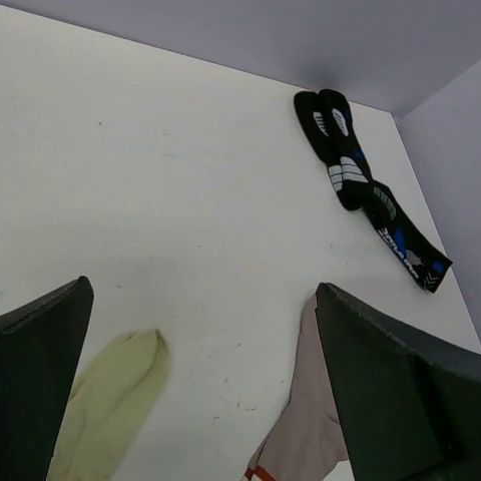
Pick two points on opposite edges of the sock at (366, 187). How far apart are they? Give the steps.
True size ≈ 38.4 cm
Endpoints: (304, 91), (433, 290)
Size in the image = √((433 - 304)² + (290 - 91)²) = 237 px
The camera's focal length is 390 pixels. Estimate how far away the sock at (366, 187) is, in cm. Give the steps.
Depth = focal length · true size / size in the image = 390 · 38.4 / 237 = 63.2 cm
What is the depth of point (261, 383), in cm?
42.9
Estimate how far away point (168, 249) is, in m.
0.435
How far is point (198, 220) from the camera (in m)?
0.468
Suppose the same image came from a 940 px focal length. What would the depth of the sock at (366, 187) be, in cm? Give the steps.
Depth = focal length · true size / size in the image = 940 · 38.4 / 237 = 152.3 cm
